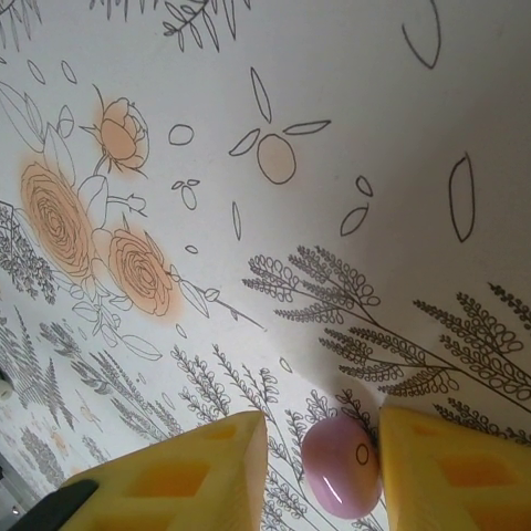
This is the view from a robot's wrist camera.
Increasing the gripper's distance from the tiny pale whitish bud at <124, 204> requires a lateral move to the right.
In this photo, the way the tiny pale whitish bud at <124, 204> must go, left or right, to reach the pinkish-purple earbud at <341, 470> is right.
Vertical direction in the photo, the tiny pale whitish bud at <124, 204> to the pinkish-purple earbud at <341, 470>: down.
